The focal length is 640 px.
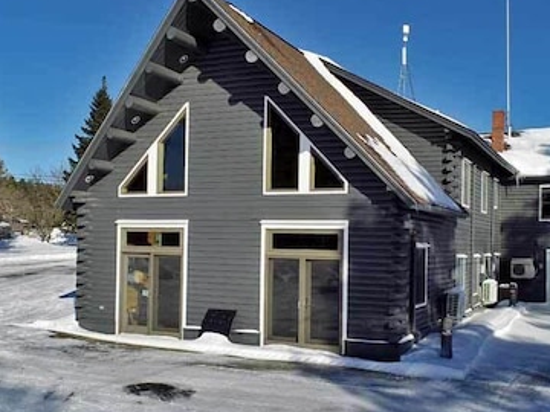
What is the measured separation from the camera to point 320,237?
12.5 meters

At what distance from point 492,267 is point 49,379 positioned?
16.6 metres

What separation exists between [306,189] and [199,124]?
2.98 metres

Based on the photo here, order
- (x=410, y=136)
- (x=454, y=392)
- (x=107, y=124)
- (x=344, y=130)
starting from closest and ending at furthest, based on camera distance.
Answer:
(x=454, y=392)
(x=344, y=130)
(x=107, y=124)
(x=410, y=136)

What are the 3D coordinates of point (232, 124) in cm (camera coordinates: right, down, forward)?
(-86, -171, 1353)

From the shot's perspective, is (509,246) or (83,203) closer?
(83,203)

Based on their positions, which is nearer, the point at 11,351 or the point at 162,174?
the point at 11,351

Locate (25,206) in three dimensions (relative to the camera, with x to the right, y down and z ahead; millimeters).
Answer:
(-19490, 92, 51911)

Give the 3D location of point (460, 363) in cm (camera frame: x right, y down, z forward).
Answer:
(334, 285, 1117)

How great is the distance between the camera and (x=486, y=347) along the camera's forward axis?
13039mm

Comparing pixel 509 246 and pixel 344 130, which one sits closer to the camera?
pixel 344 130

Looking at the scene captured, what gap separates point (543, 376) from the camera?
1032 centimetres

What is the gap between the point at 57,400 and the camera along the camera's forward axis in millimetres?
8597

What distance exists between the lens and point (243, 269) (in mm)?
13036

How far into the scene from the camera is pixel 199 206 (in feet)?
45.1

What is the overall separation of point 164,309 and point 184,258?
128 cm

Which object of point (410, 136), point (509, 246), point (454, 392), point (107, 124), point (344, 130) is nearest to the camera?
point (454, 392)

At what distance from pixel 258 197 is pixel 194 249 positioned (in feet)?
6.09

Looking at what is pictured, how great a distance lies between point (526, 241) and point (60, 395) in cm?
1906

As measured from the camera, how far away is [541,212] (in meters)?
23.2

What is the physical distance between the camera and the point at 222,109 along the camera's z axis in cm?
1368

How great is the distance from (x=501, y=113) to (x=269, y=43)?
13994 millimetres

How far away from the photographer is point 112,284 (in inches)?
578
